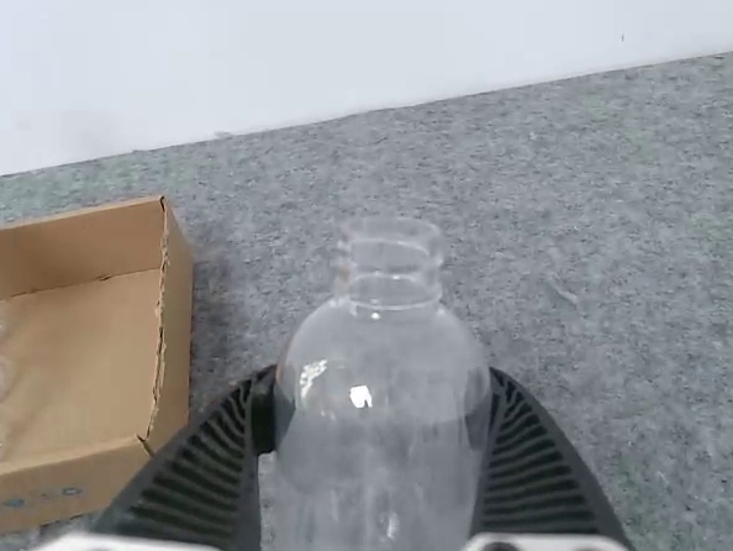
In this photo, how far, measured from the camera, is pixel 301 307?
330mm

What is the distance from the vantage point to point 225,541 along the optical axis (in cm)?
8.3

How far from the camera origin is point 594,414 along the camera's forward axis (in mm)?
271

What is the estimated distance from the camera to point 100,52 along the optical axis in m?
0.405

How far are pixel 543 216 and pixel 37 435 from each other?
1.038ft

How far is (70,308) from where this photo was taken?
342mm

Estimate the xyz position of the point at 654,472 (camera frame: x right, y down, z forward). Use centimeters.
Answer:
(13.0, 8.9, 25.1)

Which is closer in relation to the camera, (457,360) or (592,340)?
(457,360)

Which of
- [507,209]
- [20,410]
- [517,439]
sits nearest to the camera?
[517,439]

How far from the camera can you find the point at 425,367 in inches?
4.31

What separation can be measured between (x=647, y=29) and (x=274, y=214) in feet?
1.120

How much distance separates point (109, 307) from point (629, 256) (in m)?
0.317

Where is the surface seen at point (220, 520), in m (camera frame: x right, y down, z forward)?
(-0.022, 0.037, 0.086)

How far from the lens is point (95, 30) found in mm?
394

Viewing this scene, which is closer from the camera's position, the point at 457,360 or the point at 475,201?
the point at 457,360

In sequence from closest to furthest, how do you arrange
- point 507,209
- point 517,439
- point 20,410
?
point 517,439 < point 20,410 < point 507,209

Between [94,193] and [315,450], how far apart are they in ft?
1.250

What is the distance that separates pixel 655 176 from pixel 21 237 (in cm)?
40.4

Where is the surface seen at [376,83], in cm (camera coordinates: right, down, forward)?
(0.9, -15.5, 44.9)

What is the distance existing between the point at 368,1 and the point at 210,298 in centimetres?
24.1

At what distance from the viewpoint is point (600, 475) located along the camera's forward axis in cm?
25.2

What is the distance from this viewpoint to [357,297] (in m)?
0.113
